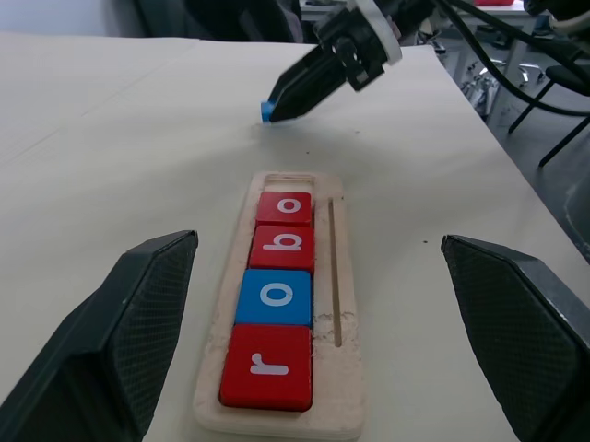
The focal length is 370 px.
What's the depth to the spot at pixel <139, 319> (cm)? Write numbers in words.
Seven centimetres
What's the distance to the spot at pixel <395, 198> from the camera position (cm)? Write numbers in words.
Twenty-five centimetres
Is the spot at pixel <115, 24> located more distant from the camera compared to the spot at pixel <489, 378>? Answer yes or no.
Yes
Who is nearer to the camera, the spot at pixel <297, 121> or the spot at pixel <575, 250>?
The spot at pixel <575, 250>
Depth reading at the spot at pixel <498, 395> (cm)? Write numbers in words.
Eight centimetres
Estimate the real-world distance between the spot at pixel <297, 121> and the spot at pixel <498, 395>. Report lengths in cm. Write numbers in words.
Thirty centimetres
